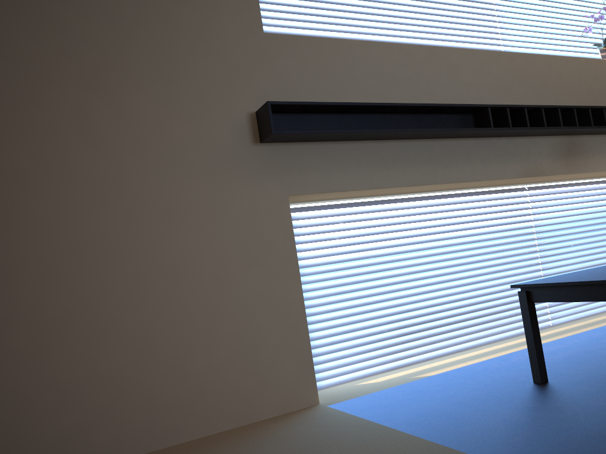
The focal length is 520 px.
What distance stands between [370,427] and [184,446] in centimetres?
105

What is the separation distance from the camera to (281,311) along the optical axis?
3411 mm

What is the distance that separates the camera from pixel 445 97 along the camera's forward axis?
4.28m

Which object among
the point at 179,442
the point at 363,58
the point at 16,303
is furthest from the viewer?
the point at 363,58

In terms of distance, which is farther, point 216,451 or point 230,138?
point 230,138

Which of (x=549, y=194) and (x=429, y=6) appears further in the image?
(x=549, y=194)

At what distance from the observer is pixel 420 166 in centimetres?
407

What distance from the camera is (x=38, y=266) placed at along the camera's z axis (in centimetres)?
282

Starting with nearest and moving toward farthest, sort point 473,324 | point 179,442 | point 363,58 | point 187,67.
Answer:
point 179,442
point 187,67
point 363,58
point 473,324

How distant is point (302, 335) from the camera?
3.46 metres

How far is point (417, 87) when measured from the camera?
13.6 ft

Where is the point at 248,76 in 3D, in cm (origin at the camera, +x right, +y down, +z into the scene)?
(-36, -110, 351)

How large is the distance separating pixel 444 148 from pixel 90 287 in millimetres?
2833

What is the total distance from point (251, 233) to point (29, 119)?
4.65 ft

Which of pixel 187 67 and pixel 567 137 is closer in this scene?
pixel 187 67

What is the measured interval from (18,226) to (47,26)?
1.16m

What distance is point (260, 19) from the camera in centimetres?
360

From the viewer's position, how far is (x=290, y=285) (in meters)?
3.46

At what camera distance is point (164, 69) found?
326cm

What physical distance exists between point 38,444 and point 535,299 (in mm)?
2881

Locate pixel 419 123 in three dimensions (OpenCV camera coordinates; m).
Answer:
(0.91, -0.92, 4.08)

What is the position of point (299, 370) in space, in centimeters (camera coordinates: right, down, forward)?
(-2, 85, 342)

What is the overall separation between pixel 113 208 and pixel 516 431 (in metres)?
2.42
